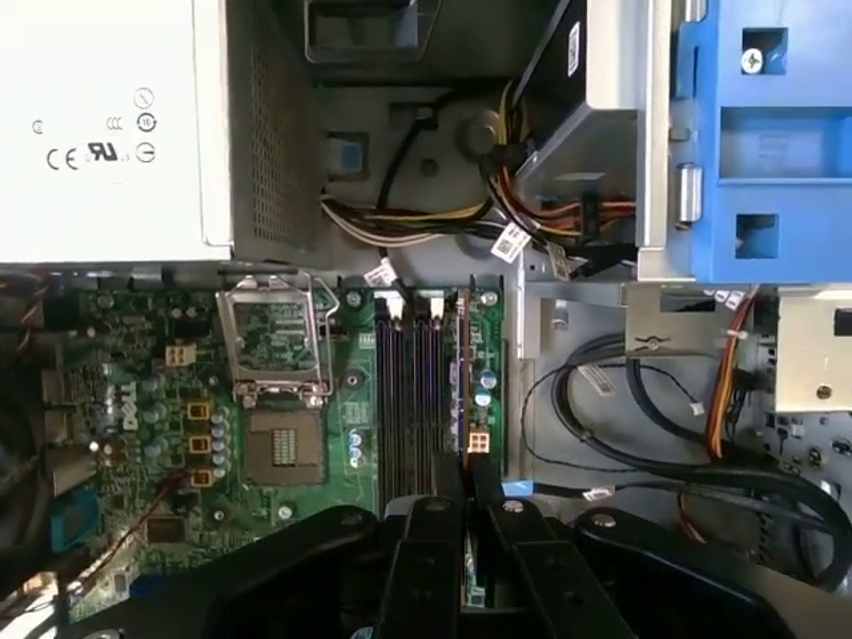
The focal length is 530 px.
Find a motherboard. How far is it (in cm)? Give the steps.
Position in the image: (149, 389)
Opposite edges: (93, 454), (502, 433)
Span in pixels = sqrt((502 - 93)^2 + (454 - 433)^2) = 410 px
Actual span: about 22.2 cm
Distance = focal length * actual span / span in pixels = 530 * 22.2 / 410 = 28.7 cm
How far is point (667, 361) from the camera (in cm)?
29.7
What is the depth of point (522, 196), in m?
0.248
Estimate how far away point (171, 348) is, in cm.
26.9
